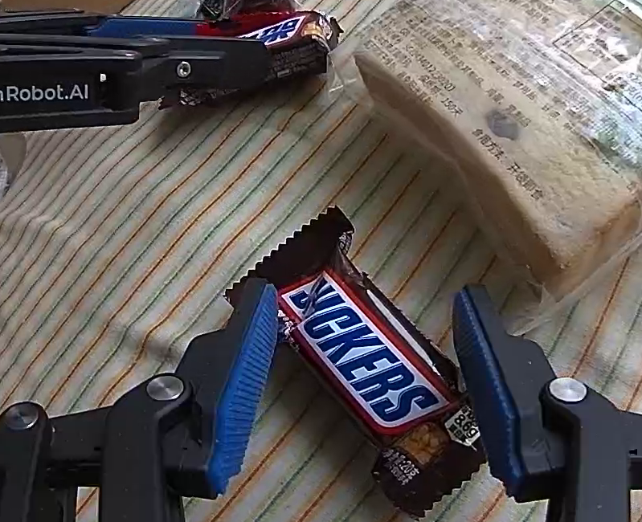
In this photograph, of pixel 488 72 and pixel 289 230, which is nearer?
pixel 488 72

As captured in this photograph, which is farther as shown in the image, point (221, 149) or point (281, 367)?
point (221, 149)

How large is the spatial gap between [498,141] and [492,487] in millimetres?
90

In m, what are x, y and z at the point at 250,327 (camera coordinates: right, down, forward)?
(-0.015, 0.014, 0.102)

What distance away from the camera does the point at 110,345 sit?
162mm

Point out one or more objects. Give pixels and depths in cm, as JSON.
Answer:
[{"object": "wrapped bread loaf", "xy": [543, 112], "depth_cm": 11.5}]

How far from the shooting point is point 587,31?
11.5cm

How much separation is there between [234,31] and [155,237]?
0.093m

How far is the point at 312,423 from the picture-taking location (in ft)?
0.441

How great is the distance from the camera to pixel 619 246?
10.8 cm

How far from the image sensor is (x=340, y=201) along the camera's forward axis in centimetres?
16.4

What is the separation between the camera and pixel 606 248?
108 mm

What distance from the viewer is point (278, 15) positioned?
0.618 ft

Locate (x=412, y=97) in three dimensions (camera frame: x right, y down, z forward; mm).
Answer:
(27, -47, 136)

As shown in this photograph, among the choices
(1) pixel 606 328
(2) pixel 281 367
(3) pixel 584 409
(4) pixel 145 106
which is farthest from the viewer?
(4) pixel 145 106

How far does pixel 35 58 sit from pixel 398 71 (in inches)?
4.12

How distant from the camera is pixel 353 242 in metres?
0.156

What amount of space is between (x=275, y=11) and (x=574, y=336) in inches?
6.74
